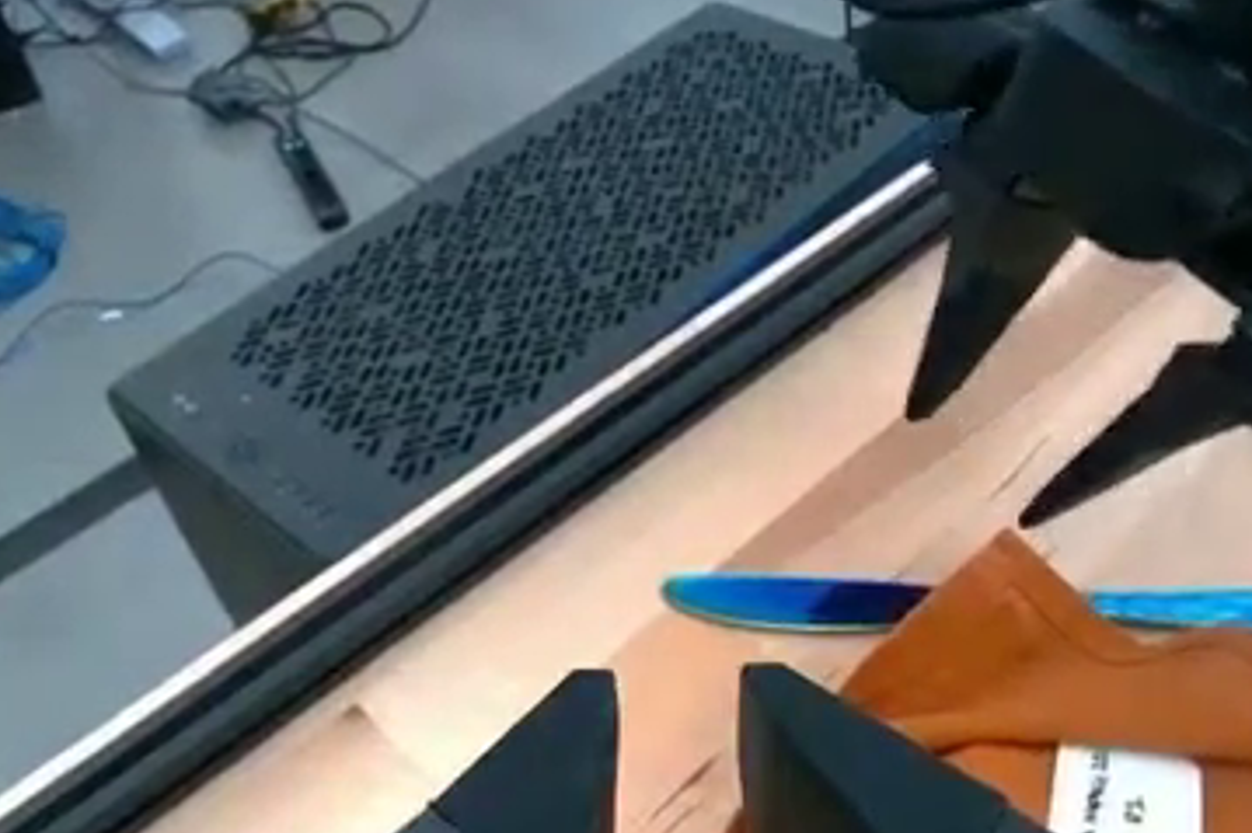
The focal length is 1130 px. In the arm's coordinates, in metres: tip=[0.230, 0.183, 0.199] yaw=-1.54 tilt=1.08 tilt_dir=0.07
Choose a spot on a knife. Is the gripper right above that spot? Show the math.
Knife: pixel (1201, 611)
Going straight down, the gripper lands: below the picture
Offset right in the picture ≈ 0.167 m
Offset up in the picture ≈ 0.156 m
Picture right, in the arm's axes = (cos(yaw), sin(yaw)) = (cos(-1.54), sin(-1.54)) = (0.031, -1.000)
Picture up, in the arm's axes = (-sin(yaw), cos(yaw)) = (1.000, 0.031)
Move = offset right × picture right + offset up × picture up = 0.167 × (0.031, -1.000) + 0.156 × (1.000, 0.031) = (0.161, -0.162) m
Goal = tip + move = (0.230, 0.183) + (0.161, -0.162) = (0.391, 0.021) m
Length of the move = √(0.161² + (-0.162)²) = 0.228 m
Lined up (within 0.02 m)? 0.228 ≥ 0.02, so no
